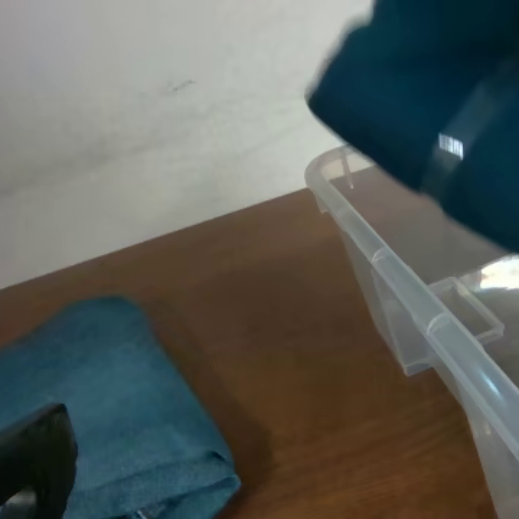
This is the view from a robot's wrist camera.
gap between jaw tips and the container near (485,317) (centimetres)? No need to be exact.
Approx. 26 centimetres.
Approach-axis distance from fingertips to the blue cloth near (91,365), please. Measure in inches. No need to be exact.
Approx. 8 inches.
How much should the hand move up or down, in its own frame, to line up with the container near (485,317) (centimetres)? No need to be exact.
Down 11 centimetres.
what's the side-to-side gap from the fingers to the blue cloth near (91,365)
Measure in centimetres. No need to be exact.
Left 15 centimetres.
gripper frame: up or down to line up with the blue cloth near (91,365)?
Down.
